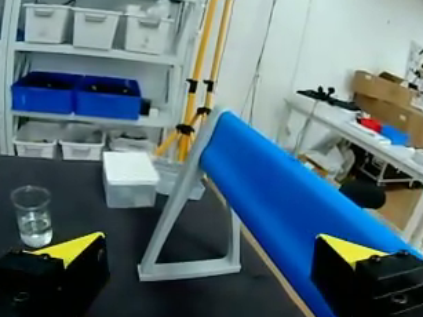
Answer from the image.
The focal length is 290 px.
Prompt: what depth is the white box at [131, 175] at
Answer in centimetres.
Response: 55.9 centimetres

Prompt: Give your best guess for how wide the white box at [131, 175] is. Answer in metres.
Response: 0.115 metres

